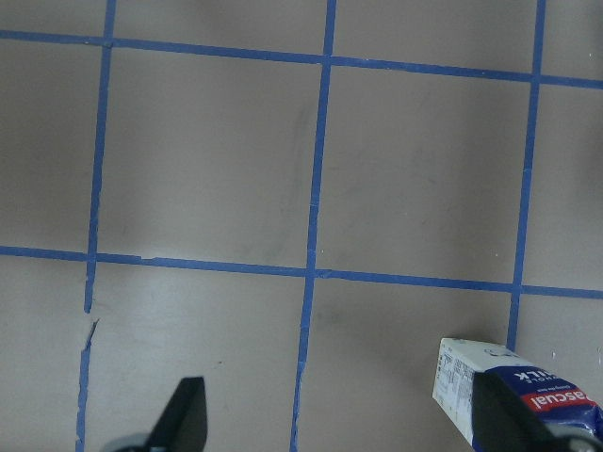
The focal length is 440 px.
Depth of the point at (x=362, y=155) from the viewer?
[1] 0.852 metres
[2] 0.490 metres
[2]
What distance separates the point at (x=272, y=250) from the camera?
[1] 0.492 metres
[2] 0.707 metres
[3] 0.342 metres
[1]
Tell me the distance from the viewpoint to the point at (x=532, y=201).
[1] 1.013 metres
[2] 4.218 metres
[3] 2.067 metres
[4] 0.496 metres
[4]
